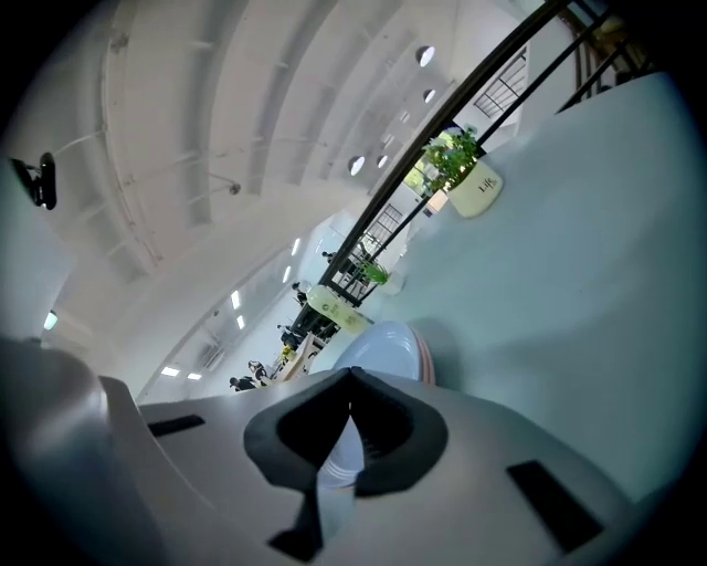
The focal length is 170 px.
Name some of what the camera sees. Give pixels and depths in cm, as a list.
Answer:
- plate (380, 352): 26.7 cm

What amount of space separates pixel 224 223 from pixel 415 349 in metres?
3.887

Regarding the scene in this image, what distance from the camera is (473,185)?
26.4cm

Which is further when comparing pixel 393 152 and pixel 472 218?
pixel 393 152

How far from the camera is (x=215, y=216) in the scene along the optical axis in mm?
2588

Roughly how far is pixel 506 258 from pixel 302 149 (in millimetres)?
4984

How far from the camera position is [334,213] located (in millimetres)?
4906

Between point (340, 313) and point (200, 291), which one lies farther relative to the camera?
point (200, 291)

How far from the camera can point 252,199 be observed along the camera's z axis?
337.2 centimetres

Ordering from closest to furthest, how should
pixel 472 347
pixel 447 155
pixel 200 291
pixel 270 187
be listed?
1. pixel 472 347
2. pixel 447 155
3. pixel 200 291
4. pixel 270 187

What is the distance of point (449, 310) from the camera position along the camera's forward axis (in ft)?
0.752

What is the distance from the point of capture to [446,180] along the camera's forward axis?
0.295m

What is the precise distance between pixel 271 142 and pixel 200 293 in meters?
3.237

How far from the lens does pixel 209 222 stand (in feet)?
8.307

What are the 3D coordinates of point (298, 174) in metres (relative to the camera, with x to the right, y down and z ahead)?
(-1.525, -3.192, 4.072)

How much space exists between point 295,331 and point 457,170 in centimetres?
269.4

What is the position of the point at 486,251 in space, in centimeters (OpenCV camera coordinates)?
(21.4, -5.7, 22.2)

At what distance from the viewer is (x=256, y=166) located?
2812mm
